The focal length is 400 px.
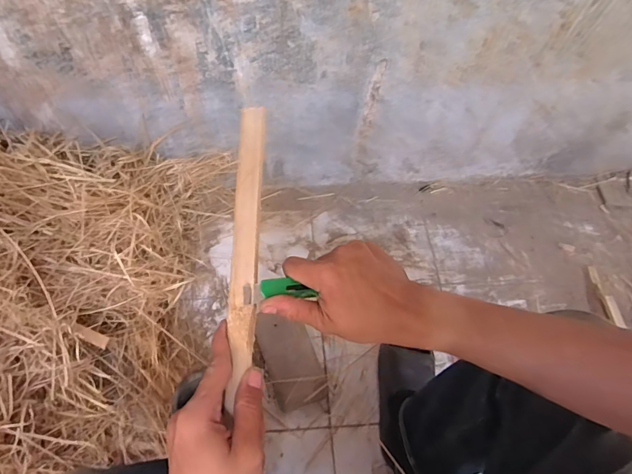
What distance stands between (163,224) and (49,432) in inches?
17.41

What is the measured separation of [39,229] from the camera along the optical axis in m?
0.732

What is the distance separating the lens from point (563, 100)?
34.99 inches

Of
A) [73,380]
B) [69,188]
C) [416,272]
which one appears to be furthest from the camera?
[416,272]

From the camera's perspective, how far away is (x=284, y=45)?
0.724 m

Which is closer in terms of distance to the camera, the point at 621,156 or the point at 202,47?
the point at 202,47

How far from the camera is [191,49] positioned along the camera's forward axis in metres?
0.713

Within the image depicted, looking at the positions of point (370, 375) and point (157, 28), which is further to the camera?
point (370, 375)

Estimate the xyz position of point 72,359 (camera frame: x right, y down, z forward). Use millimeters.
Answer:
(-418, 210, 669)

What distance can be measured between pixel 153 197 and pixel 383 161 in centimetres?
55.5

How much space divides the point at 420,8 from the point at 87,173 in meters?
0.689

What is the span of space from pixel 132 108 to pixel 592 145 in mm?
1064

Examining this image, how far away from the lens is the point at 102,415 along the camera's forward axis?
716 mm

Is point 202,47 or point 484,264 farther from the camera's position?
point 484,264

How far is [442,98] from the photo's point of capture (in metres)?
0.861

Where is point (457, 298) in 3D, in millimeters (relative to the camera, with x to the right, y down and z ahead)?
(127, 56, 367)

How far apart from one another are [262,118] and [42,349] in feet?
1.847

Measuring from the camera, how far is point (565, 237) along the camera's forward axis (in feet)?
3.456

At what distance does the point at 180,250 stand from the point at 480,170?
2.592 feet

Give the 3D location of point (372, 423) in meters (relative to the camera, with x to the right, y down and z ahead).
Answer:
(0.115, 0.387, 0.830)

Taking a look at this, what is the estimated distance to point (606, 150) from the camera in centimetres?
103.3

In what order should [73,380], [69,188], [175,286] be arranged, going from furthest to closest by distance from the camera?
[175,286], [69,188], [73,380]

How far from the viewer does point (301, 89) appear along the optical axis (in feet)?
2.662
